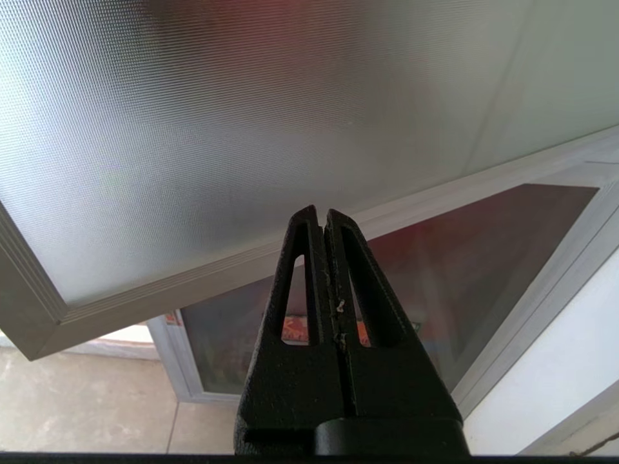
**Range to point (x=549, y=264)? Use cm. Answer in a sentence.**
From the lens, point (x=549, y=264) is about 58.4 cm away.

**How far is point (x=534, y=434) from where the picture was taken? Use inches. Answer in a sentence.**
From the lens, point (x=534, y=434) is about 28.1 in away.

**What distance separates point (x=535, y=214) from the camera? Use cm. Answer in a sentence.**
The distance from the camera to point (x=535, y=214) is 52.2 cm.

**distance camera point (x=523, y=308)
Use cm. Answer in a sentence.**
Relative to the camera, point (x=523, y=308) sits at a depth of 66.0 cm.

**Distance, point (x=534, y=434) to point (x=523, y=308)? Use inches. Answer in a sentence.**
The actual distance between point (x=534, y=434) and point (x=523, y=308) is close to 9.1 in.

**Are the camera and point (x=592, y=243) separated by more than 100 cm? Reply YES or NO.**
NO

